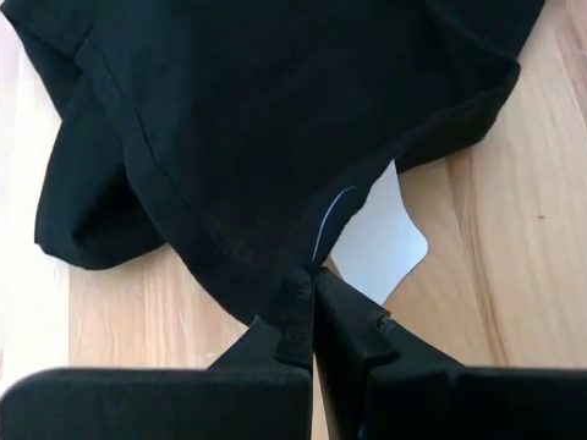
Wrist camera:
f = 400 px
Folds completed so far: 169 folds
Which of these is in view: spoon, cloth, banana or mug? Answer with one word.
Cloth
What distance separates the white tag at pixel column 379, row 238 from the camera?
0.157 m.
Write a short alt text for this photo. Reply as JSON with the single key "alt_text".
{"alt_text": "A black gripper over dark cloth and a white piece on a light wooden surface"}
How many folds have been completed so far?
169 folds
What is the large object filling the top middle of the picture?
It is a piece of black fabric.
